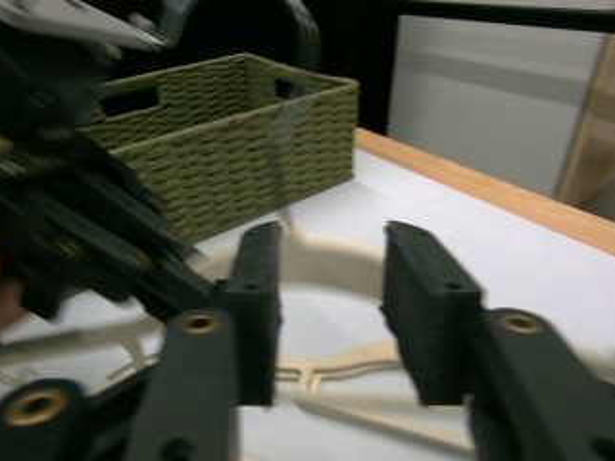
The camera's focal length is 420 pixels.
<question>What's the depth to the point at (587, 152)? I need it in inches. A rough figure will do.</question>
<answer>54 inches.</answer>
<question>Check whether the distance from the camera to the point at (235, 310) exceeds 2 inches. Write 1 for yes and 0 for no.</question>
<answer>1</answer>
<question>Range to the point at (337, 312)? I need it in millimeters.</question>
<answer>343 millimeters.</answer>
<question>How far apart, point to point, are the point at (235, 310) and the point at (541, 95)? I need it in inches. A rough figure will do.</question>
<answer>61 inches.</answer>
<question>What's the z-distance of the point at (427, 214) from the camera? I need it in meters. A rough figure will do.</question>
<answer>0.46 meters.</answer>
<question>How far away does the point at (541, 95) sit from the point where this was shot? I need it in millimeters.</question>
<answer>1338 millimeters.</answer>
